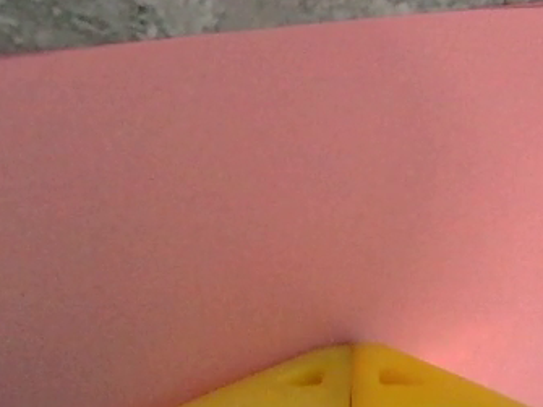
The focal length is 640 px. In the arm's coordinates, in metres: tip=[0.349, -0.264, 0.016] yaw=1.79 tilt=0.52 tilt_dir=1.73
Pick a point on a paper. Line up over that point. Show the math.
Paper: at (128, 226)
Spot straight below the gripper: (343, 378)
Error right in the picture ≈ -0.026 m
Error up in the picture ≈ 0.036 m
Picture right, in the arm's axes = (cos(yaw), sin(yaw)) = (cos(1.79), sin(1.79)) = (-0.217, 0.976)
Picture up, in the arm's axes = (-sin(yaw), cos(yaw)) = (-0.976, -0.217)
Move = error right × picture right + error up × picture up = -0.026 × (-0.217, 0.976) + 0.036 × (-0.976, -0.217) = (-0.029, -0.033) m
Target = tip + move = (0.349, -0.264) + (-0.029, -0.033) = (0.320, -0.297) m
Length of the move = √((-0.029)² + (-0.033)²) = 0.044 m
Lined up before the move (within 0.02 m)? 0.044 ≥ 0.02, so no
